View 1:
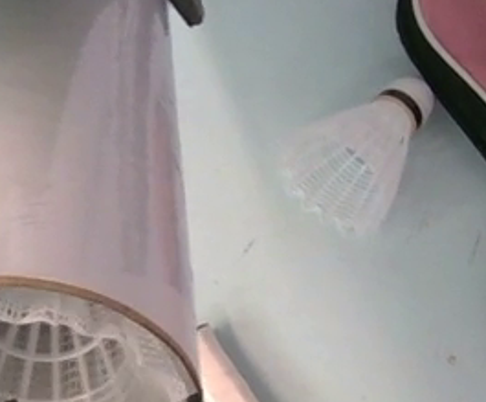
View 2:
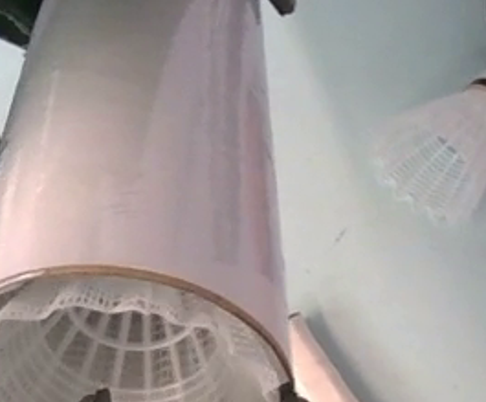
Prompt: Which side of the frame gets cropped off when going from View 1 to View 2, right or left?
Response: right

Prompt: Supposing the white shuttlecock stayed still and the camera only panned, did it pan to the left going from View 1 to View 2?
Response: yes

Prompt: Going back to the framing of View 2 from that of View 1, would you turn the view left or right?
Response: left

